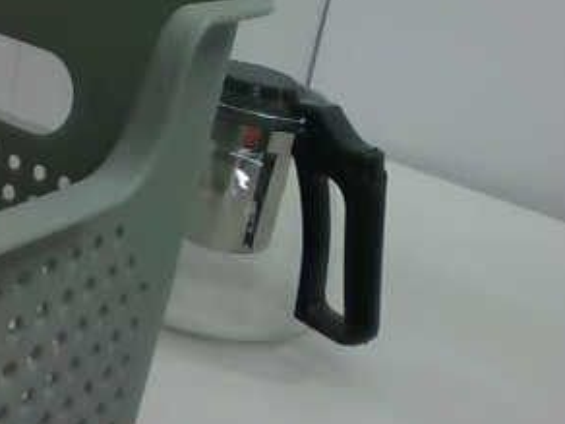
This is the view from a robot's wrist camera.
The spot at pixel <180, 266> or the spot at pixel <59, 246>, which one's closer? The spot at pixel <59, 246>.
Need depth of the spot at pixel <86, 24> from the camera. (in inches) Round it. 14 in.
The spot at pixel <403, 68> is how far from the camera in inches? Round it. 38 in.
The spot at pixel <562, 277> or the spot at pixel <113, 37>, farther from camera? The spot at pixel <562, 277>.
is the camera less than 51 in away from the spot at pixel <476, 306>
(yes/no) Yes.
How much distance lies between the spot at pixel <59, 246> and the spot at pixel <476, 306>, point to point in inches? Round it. 19 in.
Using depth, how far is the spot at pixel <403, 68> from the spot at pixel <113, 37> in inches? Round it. 25 in.
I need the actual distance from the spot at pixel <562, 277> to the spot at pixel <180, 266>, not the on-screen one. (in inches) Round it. 13 in.
